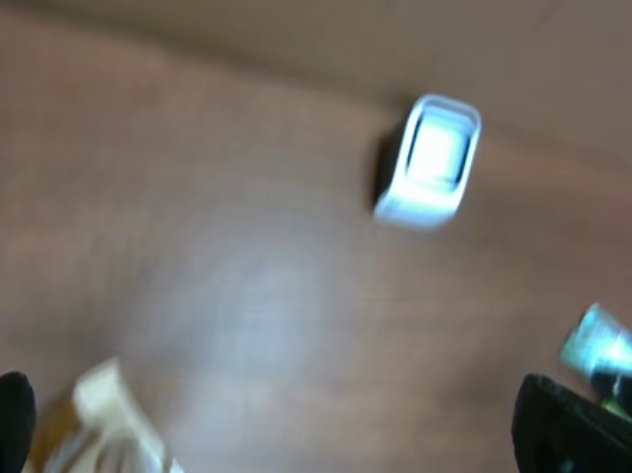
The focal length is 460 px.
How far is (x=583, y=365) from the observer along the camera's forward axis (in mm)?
624

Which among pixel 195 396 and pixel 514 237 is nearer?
pixel 195 396

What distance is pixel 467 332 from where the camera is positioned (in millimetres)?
583

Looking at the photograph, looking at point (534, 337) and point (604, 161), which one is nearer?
point (534, 337)

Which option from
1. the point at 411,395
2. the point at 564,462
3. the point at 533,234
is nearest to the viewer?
the point at 564,462

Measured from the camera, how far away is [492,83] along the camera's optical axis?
58.7cm

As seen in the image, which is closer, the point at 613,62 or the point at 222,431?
the point at 222,431

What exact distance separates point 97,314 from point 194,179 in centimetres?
18.3

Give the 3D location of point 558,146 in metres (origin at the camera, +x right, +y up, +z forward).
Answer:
(0.353, 0.133, 0.704)

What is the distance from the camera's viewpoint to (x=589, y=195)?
704 mm

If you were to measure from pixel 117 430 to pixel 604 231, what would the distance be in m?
0.69

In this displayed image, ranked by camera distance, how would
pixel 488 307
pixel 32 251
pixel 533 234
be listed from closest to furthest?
pixel 32 251 < pixel 488 307 < pixel 533 234

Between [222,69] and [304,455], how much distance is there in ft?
1.53

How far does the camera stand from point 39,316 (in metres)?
0.43

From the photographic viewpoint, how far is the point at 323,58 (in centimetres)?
56.3

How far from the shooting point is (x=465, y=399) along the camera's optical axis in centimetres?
56.0

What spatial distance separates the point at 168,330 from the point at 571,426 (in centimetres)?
44.7

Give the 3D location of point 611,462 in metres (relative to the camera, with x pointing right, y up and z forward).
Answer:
(0.040, -0.031, 0.066)

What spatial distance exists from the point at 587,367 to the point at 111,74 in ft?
2.31

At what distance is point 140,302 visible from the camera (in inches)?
18.38

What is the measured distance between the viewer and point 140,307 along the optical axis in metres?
0.47

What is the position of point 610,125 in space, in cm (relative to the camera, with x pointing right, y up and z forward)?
(39.2, 14.9, 65.0)

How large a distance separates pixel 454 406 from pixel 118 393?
381 millimetres
